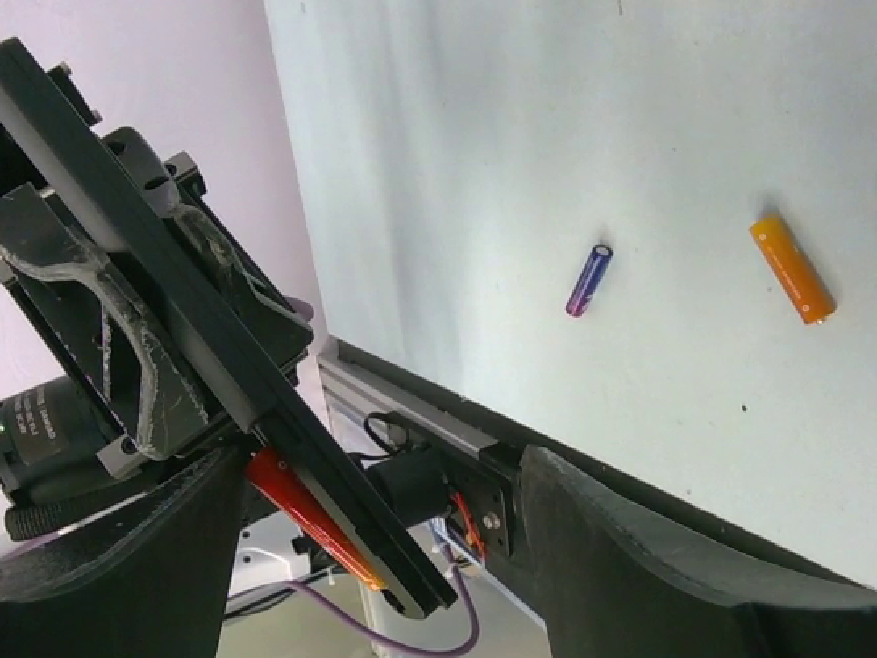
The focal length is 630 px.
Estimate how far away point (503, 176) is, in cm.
37.9
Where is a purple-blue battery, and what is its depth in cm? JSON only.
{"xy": [600, 254], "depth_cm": 31.7}
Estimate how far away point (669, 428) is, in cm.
31.9
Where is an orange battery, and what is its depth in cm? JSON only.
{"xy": [793, 270], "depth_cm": 23.1}
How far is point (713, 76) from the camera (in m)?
0.244
